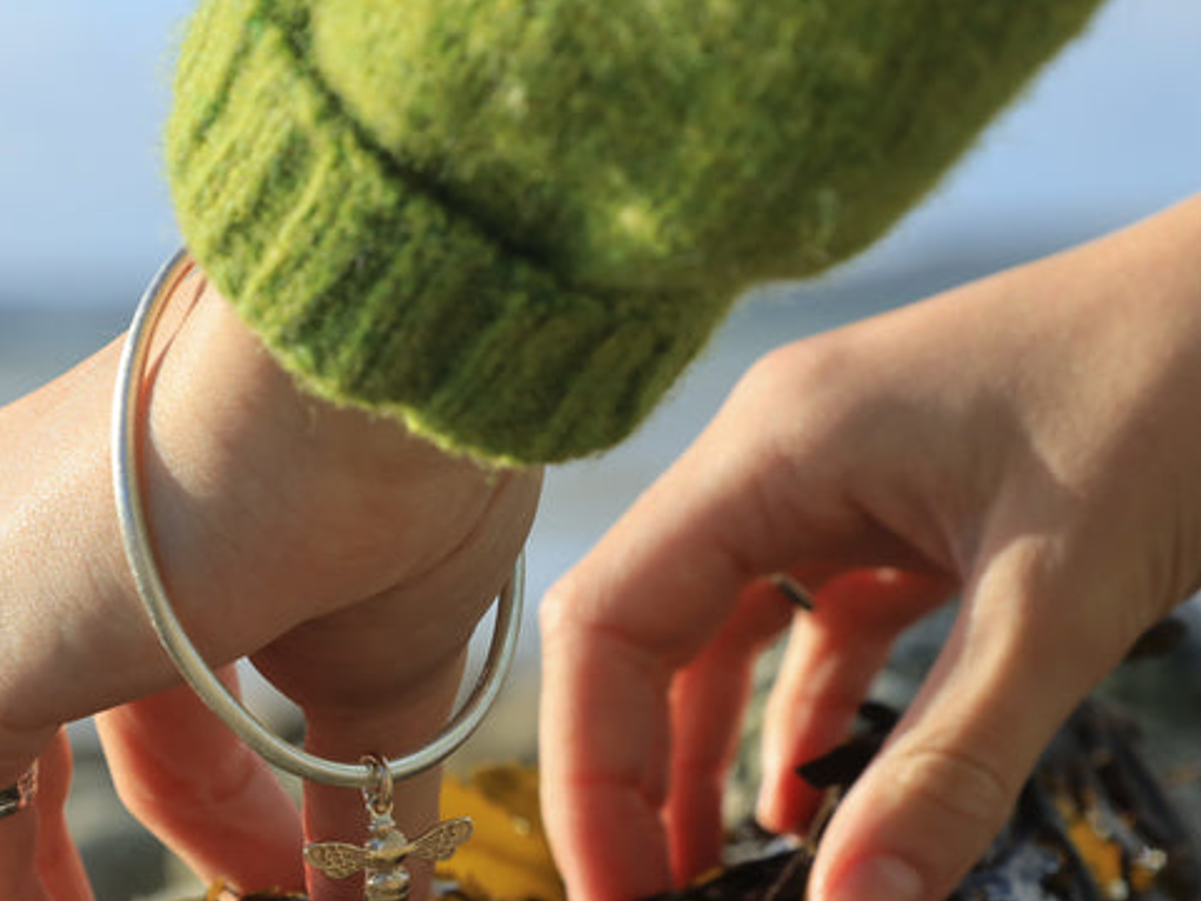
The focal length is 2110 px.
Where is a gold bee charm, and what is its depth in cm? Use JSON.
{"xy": [386, 849], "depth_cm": 26.5}
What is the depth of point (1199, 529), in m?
0.312
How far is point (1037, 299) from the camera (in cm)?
32.8
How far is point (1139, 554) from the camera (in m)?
0.308
